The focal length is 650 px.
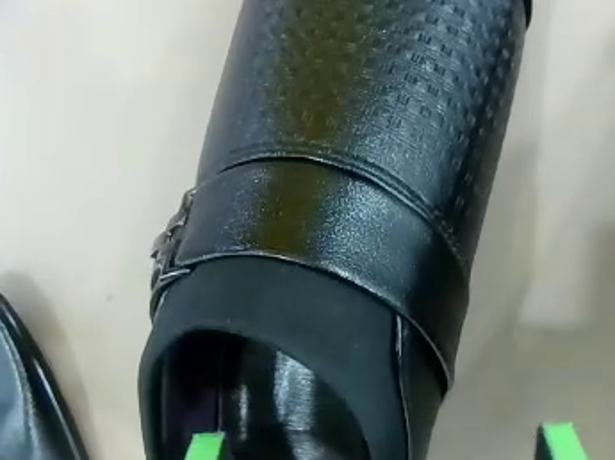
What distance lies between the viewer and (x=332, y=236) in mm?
130

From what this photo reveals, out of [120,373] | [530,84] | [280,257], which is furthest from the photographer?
[120,373]

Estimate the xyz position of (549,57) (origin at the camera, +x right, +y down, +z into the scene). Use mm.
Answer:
(74, -54, 186)

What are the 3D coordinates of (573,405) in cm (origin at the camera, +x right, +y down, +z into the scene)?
(8.8, 5.9, 19.9)

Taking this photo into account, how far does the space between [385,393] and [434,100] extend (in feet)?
0.216

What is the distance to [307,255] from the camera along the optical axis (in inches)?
5.04

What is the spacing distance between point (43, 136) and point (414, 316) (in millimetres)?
185

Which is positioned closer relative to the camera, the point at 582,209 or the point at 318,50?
the point at 318,50

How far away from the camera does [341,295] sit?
126mm

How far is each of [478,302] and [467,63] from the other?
8.7cm

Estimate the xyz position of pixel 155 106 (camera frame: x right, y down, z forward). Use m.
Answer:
(-0.056, -0.045, 0.230)

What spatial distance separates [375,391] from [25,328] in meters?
0.185

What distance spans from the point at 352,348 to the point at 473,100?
0.219 ft

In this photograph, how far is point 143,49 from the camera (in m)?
0.229

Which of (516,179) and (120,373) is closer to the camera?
(516,179)

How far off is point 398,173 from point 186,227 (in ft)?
0.159

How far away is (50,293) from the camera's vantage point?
26.0cm

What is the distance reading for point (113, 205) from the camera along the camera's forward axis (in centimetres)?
24.3

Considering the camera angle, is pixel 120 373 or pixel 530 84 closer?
pixel 530 84

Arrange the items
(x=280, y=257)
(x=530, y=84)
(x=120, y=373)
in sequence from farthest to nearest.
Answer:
(x=120, y=373) > (x=530, y=84) > (x=280, y=257)

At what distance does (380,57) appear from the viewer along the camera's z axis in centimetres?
14.3

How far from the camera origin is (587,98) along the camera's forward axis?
18.4 cm

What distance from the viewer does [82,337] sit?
0.257 meters
